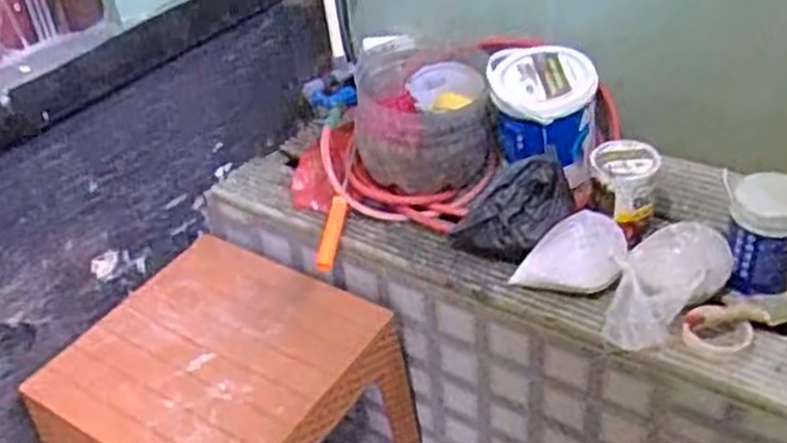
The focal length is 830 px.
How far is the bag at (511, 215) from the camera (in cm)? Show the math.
Opposite edges: (461, 250), (558, 160)
Real span ≈ 21.1 cm
Span in pixels = √((558 − 461)² + (250 − 160)²) = 132 px
Depth = focal length × real span ÷ span in pixels = 830 × 21.1 ÷ 132 = 132.7 cm
